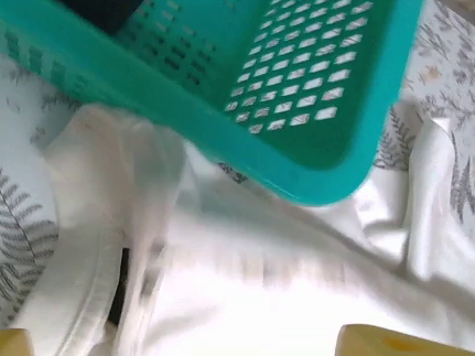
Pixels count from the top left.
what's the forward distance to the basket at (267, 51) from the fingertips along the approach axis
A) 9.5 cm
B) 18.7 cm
B
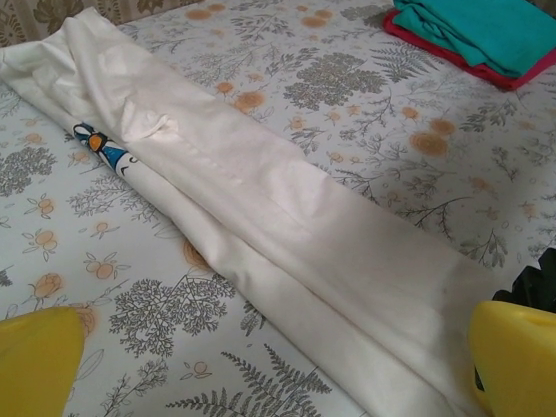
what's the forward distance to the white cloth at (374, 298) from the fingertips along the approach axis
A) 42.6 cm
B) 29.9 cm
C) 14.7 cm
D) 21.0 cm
C
